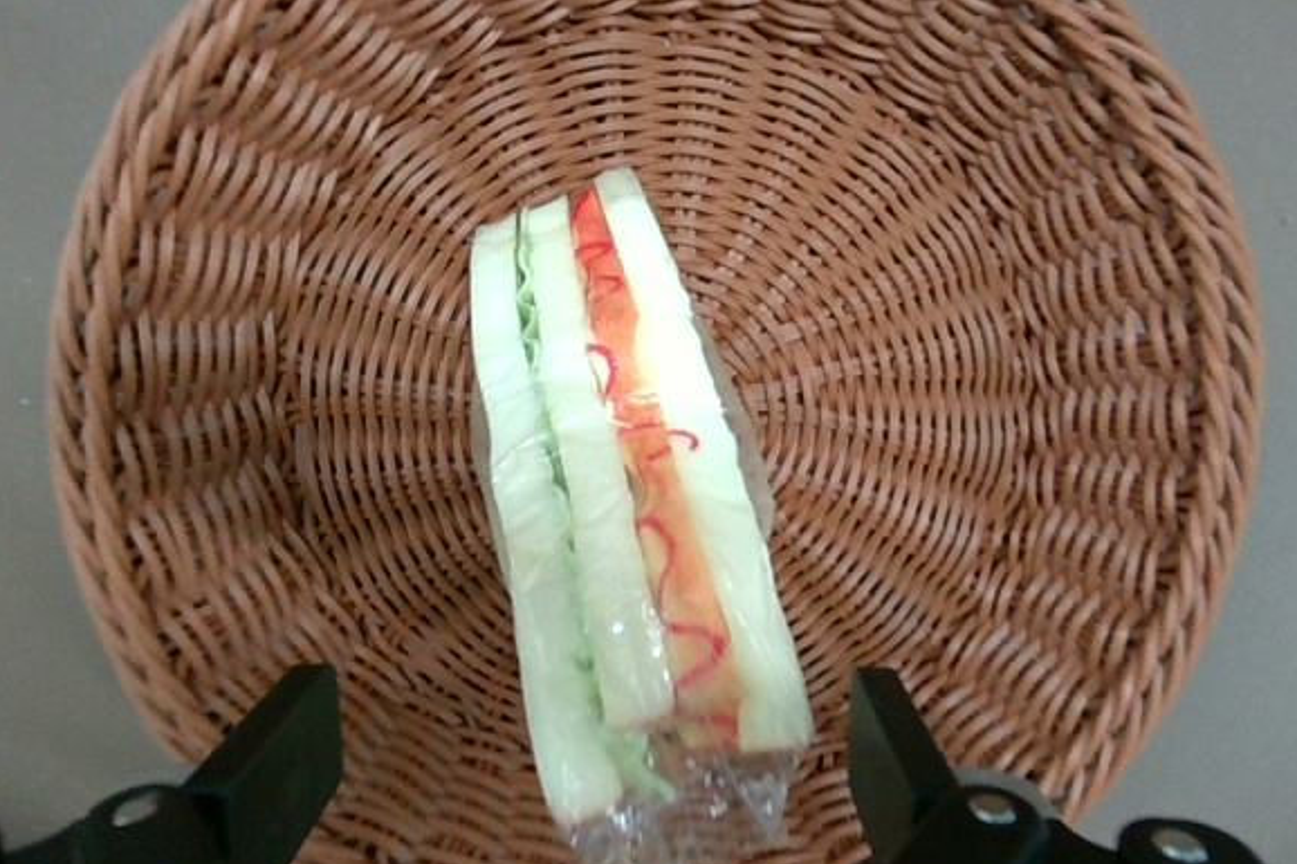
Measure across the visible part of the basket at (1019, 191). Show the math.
Physical span: about 29.1 cm
Edge pixels: (50, 392), (1259, 392)
Span in the image = 1259 - 50 = 1209 px
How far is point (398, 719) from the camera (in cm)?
24.7
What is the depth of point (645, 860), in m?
0.155
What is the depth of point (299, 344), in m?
0.247
